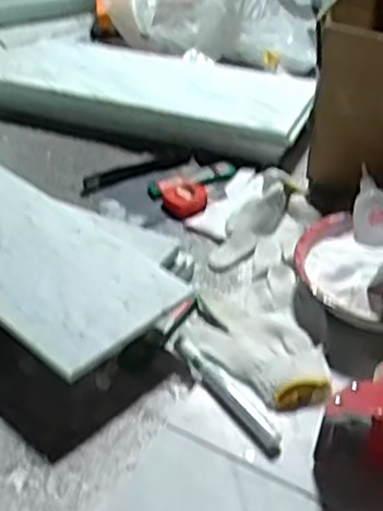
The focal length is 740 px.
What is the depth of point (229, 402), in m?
0.663
